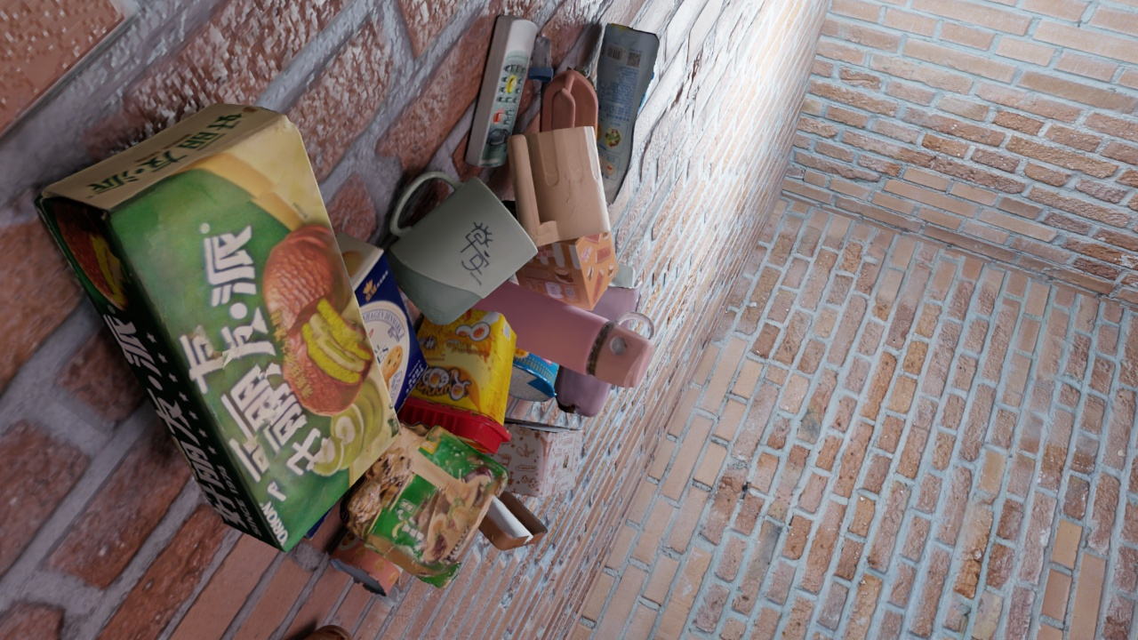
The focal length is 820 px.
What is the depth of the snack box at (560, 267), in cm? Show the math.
Opposite edges: (517, 272), (616, 272)
True size ≈ 11.2 cm
Apparent size = 616 - 517 = 99 px
Distance from the camera = focal length * true size / apparent size = 820 * 11.2 / 99 = 92.8 cm
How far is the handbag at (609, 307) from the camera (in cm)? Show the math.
Opposite edges: (629, 265), (571, 412)
True size ≈ 22.3 cm
Apparent size = sqrt((629 - 571)^2 + (412 - 265)^2) = 158 px
Distance from the camera = focal length * true size / apparent size = 820 * 22.3 / 158 = 115.7 cm
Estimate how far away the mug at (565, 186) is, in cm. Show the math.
Opposite edges: (549, 130), (568, 240)
True size ≈ 10.8 cm
Apparent size = sqrt((568 - 549)^2 + (240 - 130)^2) = 112 px
Distance from the camera = focal length * true size / apparent size = 820 * 10.8 / 112 = 79.1 cm
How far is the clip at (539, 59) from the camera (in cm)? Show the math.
Opposite edges: (548, 38), (539, 81)
True size ≈ 4.2 cm
Apparent size = sqrt((548 - 539)^2 + (81 - 38)^2) = 44 px
Distance from the camera = focal length * true size / apparent size = 820 * 4.2 / 44 = 78.3 cm
